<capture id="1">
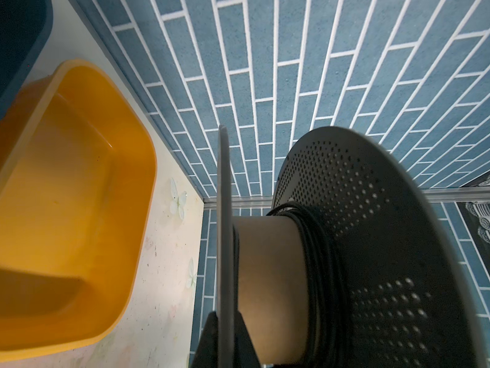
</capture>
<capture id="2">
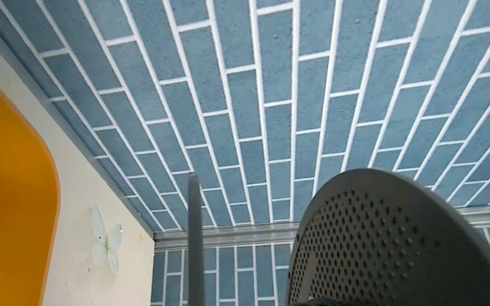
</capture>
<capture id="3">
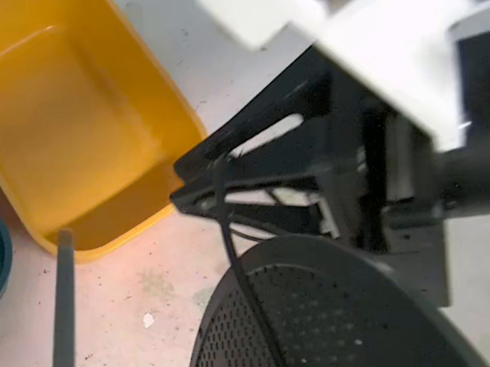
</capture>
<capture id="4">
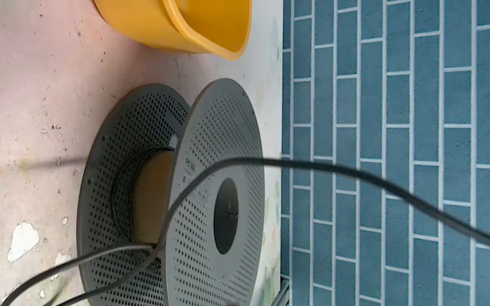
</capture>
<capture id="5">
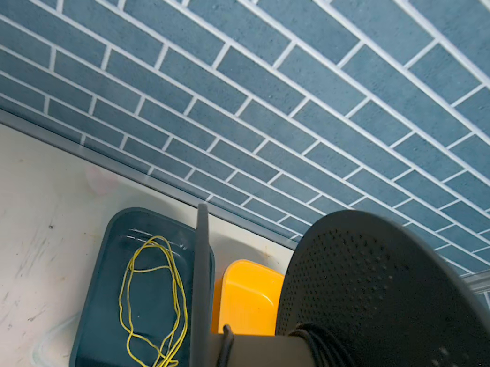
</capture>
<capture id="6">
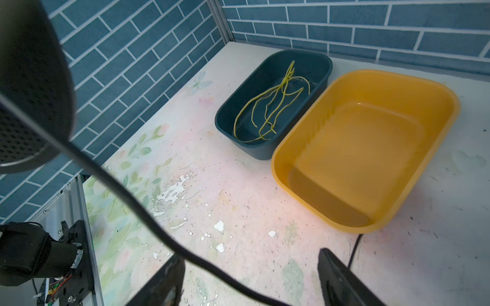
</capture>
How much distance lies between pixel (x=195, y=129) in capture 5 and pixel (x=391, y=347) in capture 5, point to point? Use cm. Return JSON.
{"estimate_cm": 43.3}

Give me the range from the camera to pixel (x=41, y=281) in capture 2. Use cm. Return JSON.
{"estimate_cm": 26.3}

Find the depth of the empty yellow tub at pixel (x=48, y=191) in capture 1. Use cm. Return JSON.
{"estimate_cm": 19.8}

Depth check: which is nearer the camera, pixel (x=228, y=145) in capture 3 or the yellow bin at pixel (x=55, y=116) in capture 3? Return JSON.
{"estimate": "pixel (x=228, y=145) in capture 3"}

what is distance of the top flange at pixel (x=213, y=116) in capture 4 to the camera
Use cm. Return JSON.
{"estimate_cm": 24.5}

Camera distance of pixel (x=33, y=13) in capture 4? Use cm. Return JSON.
{"estimate_cm": 16.6}

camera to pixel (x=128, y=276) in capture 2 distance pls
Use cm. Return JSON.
{"estimate_cm": 57.8}

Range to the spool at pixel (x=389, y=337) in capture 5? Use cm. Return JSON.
{"estimate_cm": 9.9}

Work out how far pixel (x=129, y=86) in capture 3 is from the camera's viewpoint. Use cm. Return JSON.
{"estimate_cm": 47.6}

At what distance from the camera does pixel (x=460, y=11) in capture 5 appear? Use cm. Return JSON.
{"estimate_cm": 38.5}

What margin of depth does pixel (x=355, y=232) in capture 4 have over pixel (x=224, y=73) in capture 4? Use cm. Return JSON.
{"estimate_cm": 35.0}

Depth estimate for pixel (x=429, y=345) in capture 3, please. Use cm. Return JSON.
{"estimate_cm": 9.3}

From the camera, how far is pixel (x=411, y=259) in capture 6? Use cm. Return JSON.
{"estimate_cm": 21.1}

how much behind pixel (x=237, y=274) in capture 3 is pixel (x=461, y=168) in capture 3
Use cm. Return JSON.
{"estimate_cm": 2.9}

